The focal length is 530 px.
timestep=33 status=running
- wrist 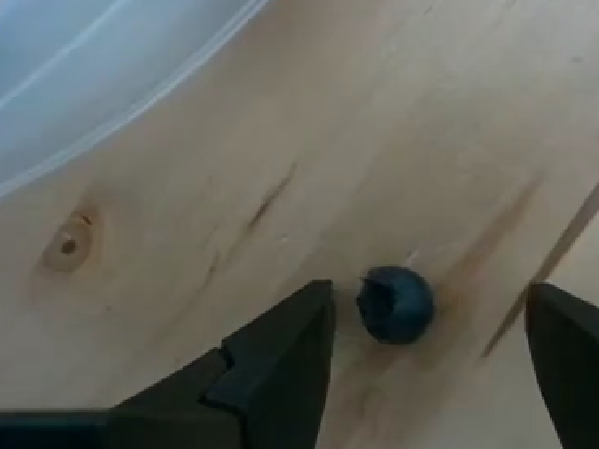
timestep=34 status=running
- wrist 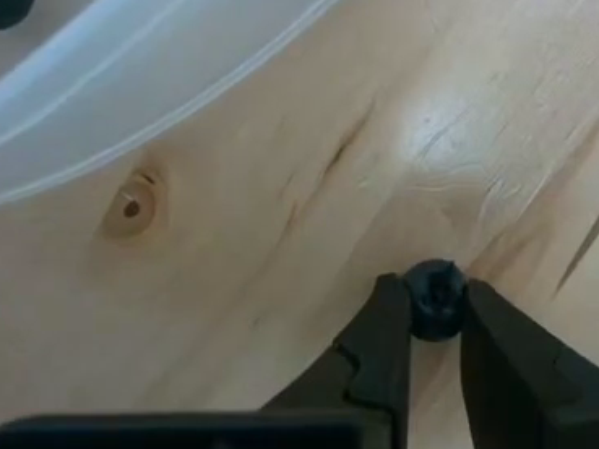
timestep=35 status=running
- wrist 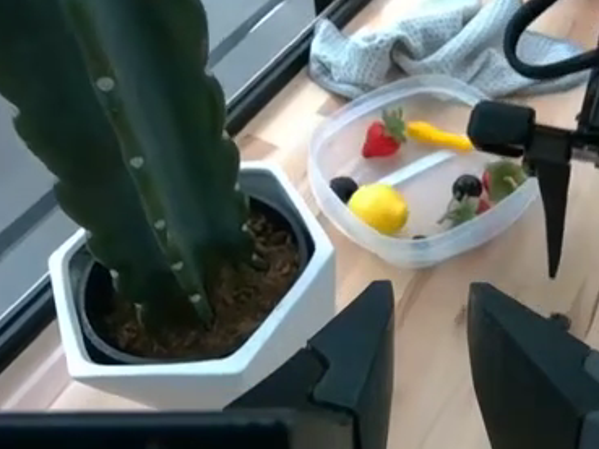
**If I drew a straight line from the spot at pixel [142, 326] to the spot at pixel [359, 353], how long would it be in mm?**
about 231 mm

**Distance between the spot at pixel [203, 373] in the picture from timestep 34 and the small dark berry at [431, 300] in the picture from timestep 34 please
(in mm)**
about 57 mm

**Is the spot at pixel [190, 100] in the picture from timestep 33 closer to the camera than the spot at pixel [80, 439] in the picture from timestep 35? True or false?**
false

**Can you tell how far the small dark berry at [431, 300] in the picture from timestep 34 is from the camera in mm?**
about 97 mm

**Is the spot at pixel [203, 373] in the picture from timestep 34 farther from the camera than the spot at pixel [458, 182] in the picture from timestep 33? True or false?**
true

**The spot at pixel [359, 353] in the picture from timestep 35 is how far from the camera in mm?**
about 73 mm

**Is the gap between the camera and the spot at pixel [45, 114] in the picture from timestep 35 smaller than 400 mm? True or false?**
true

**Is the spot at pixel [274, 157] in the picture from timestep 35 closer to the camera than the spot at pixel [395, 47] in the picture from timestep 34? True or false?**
false

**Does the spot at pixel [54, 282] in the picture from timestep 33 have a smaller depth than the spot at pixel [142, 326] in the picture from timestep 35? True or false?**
true

